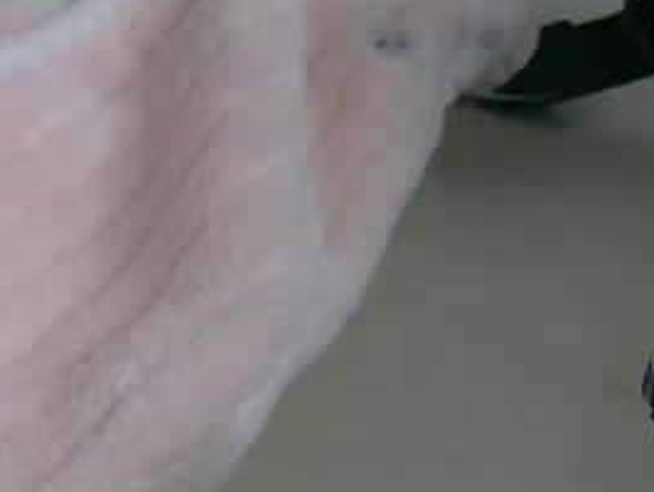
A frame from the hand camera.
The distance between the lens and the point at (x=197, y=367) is 15.9 centimeters.
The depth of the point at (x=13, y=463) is 14.1 centimeters.
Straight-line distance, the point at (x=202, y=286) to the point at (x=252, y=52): 6.4 centimeters.
